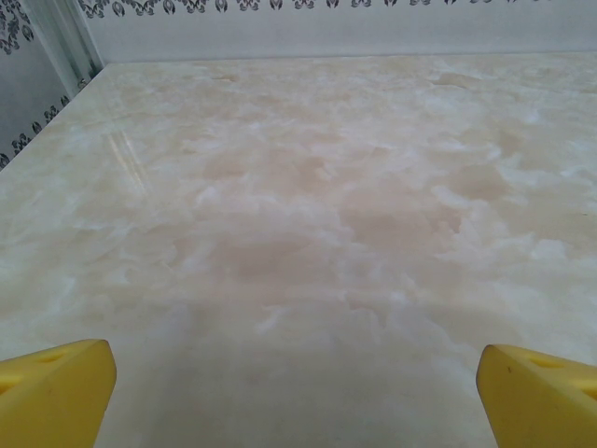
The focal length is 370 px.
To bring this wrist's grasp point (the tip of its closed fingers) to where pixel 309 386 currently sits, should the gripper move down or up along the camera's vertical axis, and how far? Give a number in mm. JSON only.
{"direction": "down", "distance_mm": 34}

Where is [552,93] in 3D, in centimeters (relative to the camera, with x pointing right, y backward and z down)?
(21.9, -30.5, -11.2)

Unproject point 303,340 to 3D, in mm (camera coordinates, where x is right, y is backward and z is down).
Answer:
(5, -171, 53)

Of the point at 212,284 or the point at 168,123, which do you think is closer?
the point at 212,284

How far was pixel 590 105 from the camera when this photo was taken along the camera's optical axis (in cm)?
29.0

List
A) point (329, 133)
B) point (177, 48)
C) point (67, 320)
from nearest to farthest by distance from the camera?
1. point (67, 320)
2. point (329, 133)
3. point (177, 48)

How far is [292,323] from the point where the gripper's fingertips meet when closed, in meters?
0.084

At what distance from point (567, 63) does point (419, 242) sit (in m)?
0.280

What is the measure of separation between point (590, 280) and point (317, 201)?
149 mm

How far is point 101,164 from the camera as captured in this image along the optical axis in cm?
27.9

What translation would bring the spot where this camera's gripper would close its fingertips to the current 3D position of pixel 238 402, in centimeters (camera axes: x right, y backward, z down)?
(-2.4, -6.0, 4.0)

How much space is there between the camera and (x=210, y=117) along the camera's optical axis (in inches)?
12.44

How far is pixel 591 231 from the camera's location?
203 millimetres

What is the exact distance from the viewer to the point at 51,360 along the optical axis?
79 mm

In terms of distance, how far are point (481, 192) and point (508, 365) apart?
17.3cm

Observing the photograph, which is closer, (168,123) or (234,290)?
(234,290)

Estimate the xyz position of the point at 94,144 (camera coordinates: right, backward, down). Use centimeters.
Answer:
(-16.2, -29.8, -6.8)

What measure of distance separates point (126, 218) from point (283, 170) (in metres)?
0.109

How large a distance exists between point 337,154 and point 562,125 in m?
0.173

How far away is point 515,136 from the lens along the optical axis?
26.7cm

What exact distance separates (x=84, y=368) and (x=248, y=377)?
0.294 feet

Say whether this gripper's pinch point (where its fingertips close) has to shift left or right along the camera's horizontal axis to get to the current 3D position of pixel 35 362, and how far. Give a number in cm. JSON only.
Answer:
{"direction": "left", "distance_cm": 5.5}

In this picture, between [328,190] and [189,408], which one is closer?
[189,408]

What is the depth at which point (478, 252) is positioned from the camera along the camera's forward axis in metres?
0.198

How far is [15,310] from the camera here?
0.632ft

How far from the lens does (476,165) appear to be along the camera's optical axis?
0.815ft

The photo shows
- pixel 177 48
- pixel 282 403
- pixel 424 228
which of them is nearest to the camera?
pixel 282 403
